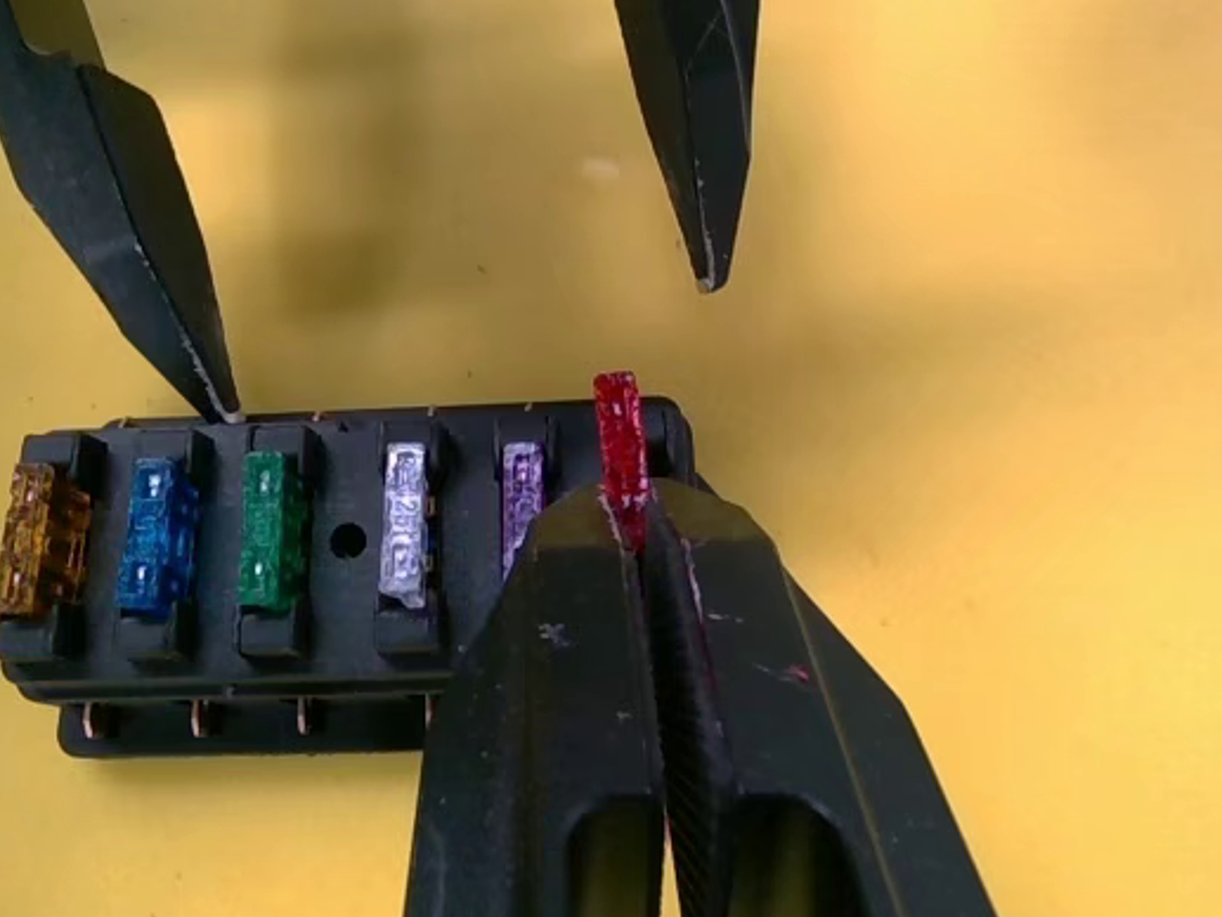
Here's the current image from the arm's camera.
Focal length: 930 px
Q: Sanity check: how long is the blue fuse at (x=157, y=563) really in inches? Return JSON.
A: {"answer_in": 0.8}
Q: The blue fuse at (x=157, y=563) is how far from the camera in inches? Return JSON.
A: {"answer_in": 4.5}
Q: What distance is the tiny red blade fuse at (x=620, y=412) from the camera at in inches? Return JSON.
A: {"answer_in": 4.3}
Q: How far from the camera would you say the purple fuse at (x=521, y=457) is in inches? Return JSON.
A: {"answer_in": 4.5}
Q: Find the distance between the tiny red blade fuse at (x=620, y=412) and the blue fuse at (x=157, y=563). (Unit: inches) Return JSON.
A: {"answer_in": 2.4}
